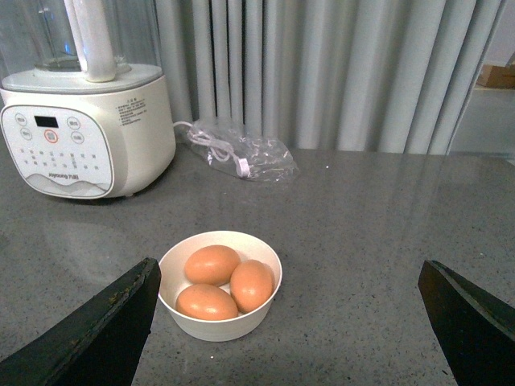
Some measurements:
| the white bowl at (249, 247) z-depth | 0.347 m. |
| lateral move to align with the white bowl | 0.017 m to the left. |
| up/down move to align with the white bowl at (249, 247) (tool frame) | 0.151 m down. |
